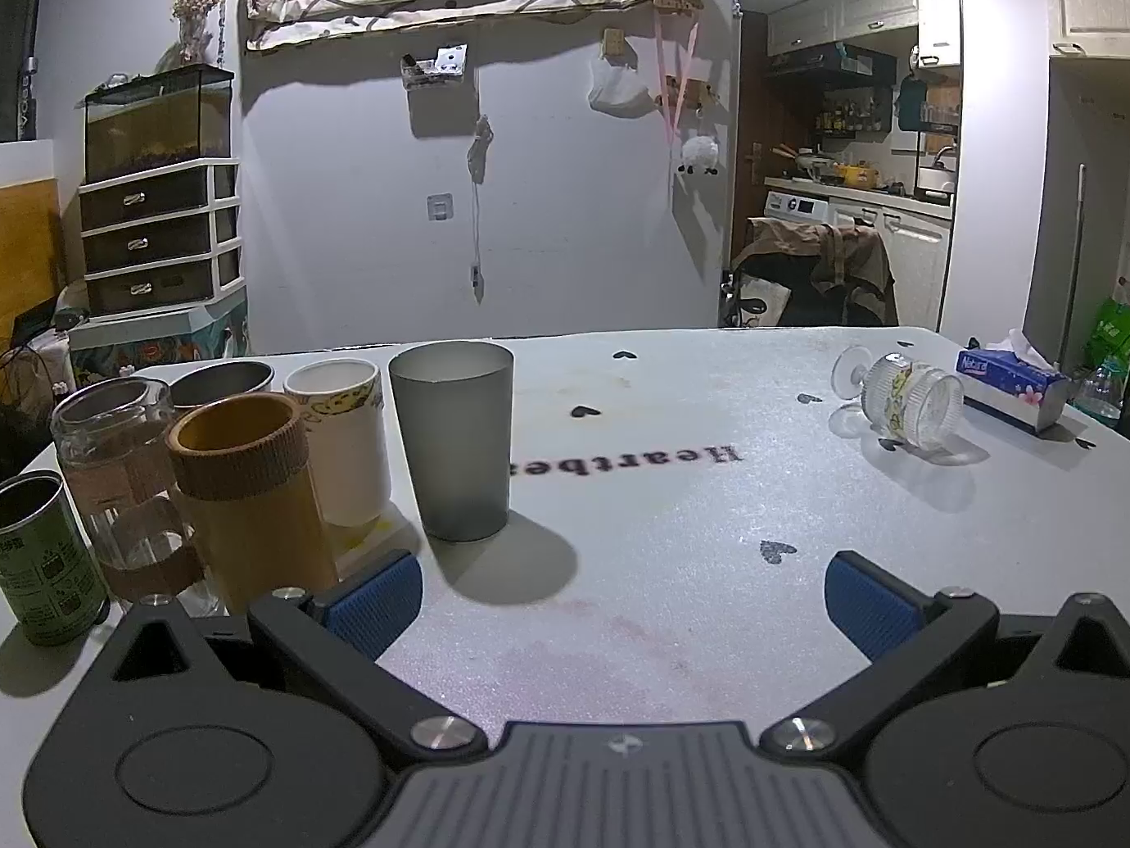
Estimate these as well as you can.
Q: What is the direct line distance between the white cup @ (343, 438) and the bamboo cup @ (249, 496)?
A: 11.5 centimetres.
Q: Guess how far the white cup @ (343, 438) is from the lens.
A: 34.7 centimetres.
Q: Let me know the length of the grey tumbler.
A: 12.8 centimetres.
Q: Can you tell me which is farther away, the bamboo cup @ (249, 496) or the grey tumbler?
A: The grey tumbler.
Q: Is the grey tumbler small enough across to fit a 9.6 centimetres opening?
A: Yes.
